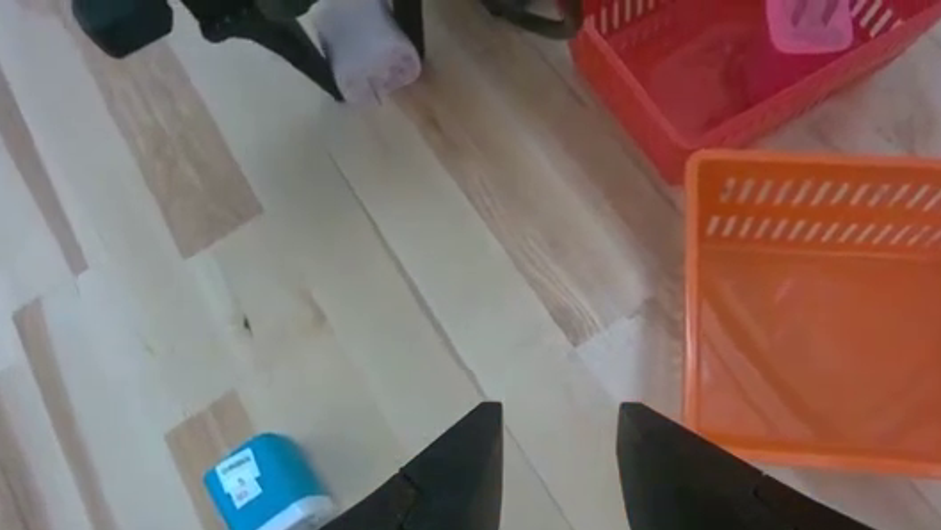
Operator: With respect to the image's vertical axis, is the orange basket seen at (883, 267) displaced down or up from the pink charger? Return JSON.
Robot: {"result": "down"}
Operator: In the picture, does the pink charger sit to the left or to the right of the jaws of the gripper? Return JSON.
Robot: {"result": "right"}
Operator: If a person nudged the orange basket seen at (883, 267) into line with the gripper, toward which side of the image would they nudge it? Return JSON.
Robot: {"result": "left"}
